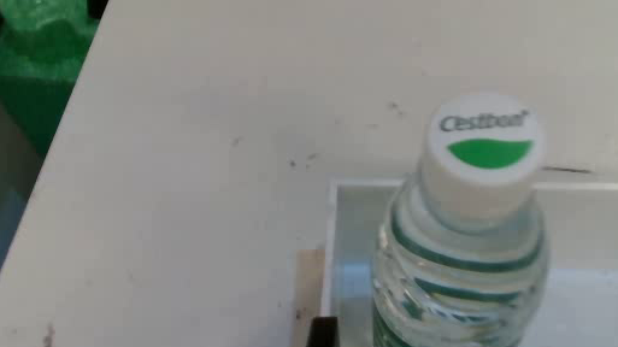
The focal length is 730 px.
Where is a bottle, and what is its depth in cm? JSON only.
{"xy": [461, 256], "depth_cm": 21.6}
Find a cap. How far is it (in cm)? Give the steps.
Location: (482, 151)
Edges: (466, 218), (497, 94)
Span in pixels = √((497 - 466)² + (218 - 94)²) = 128 px
True span ≈ 3.4 cm
Depth = focal length × true span / span in pixels = 730 × 3.4 / 128 = 19.4 cm
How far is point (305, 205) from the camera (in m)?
0.403
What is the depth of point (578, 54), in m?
0.455
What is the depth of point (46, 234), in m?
0.397
